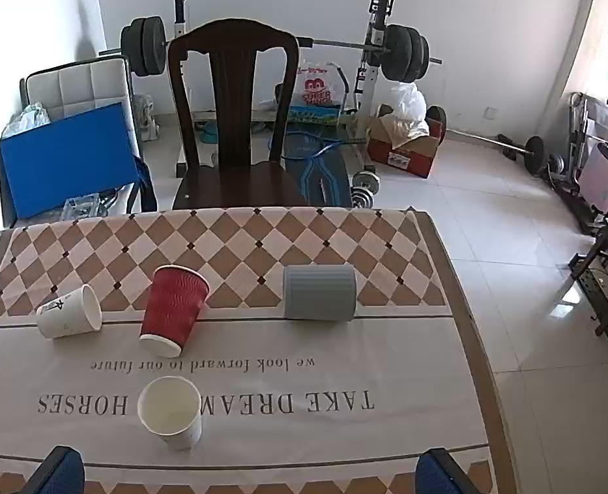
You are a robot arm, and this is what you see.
Query: checking depth order, point [176, 310] or point [401, 132] nearer the camera?
Result: Point [176, 310]
Query: Relative to the camera, is point [157, 425] nearer than point [196, 311]?
Result: Yes
Query: depth from camera for point [424, 373]
Answer in cm.
Result: Roughly 57.7 centimeters
Query: Compute the norm of the vector from point [182, 447] to point [424, 373]. Answer in cm.
Result: Roughly 37.2 centimeters
Query: i need the depth for point [503, 199]
Answer in cm.
Result: Roughly 232.2 centimeters
Query: At what distance from the camera does point [182, 447] appear? Answer in cm.
Result: Roughly 44.8 centimeters
